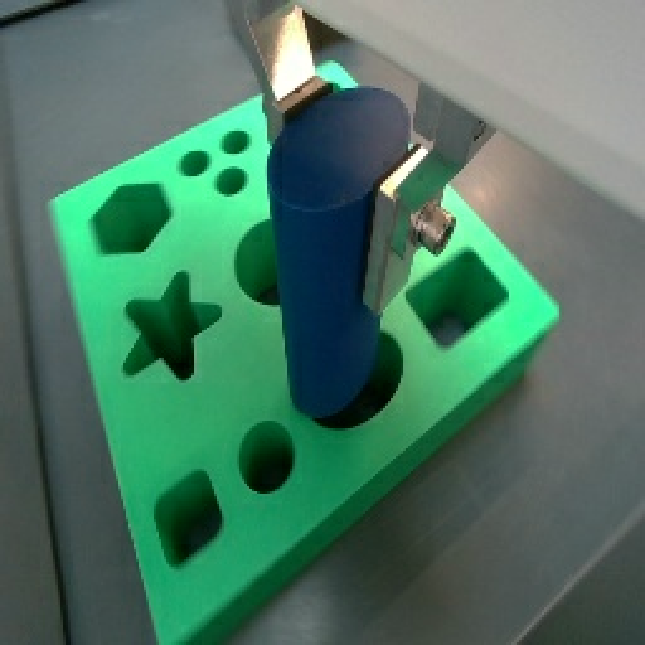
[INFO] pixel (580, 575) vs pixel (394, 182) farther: pixel (580, 575)
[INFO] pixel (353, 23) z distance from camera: 85 mm
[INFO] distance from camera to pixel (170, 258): 241 mm
